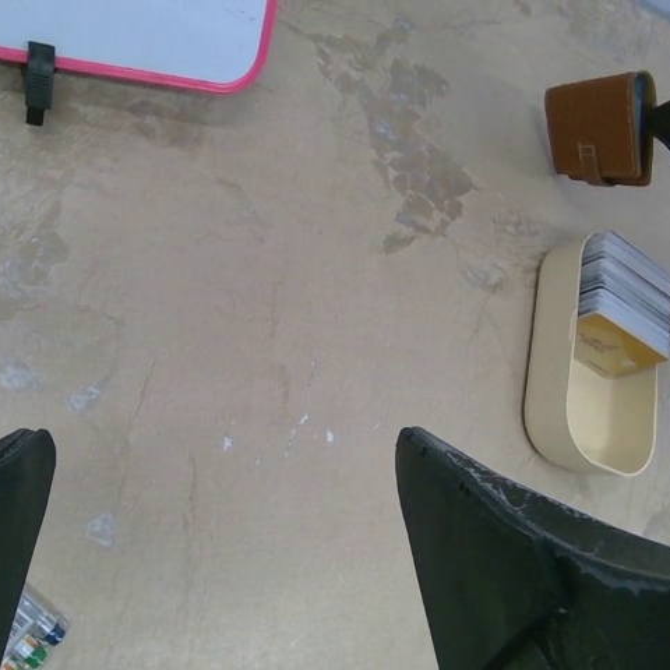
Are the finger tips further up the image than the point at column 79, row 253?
no
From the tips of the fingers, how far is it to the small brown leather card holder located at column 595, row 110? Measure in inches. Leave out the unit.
16.9
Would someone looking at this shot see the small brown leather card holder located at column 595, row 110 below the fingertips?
no
